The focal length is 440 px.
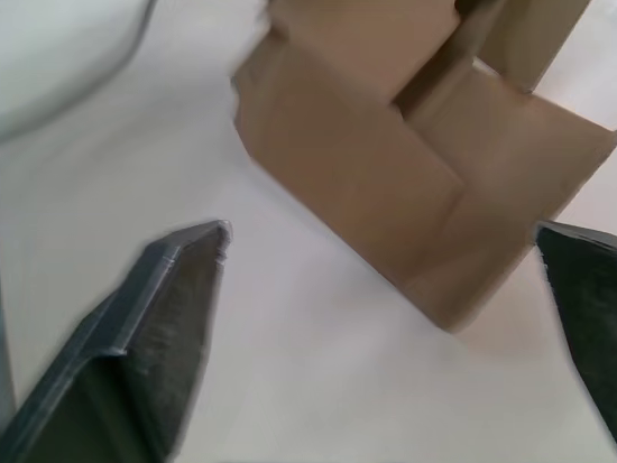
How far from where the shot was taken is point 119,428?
0.064 m

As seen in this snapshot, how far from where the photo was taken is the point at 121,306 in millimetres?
66

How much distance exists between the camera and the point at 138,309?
0.065m

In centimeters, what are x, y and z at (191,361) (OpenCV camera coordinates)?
(-2.0, 2.3, 7.8)

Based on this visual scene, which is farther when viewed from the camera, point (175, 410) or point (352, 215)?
point (352, 215)

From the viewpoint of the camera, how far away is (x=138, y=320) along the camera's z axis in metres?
0.063

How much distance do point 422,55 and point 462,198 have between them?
5.4cm

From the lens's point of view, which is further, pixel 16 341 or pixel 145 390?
pixel 16 341

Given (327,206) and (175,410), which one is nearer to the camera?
(175,410)

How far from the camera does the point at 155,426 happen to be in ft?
0.220

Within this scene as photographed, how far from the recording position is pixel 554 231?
0.302 ft

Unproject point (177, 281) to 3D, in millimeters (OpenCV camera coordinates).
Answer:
(-22, 8, 74)

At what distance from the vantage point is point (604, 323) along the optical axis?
0.244ft

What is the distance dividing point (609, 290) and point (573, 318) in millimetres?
13

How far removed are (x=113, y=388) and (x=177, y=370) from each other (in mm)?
12

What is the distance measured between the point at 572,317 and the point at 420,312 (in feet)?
0.309

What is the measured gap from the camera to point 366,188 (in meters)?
0.169

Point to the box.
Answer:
(415,164)
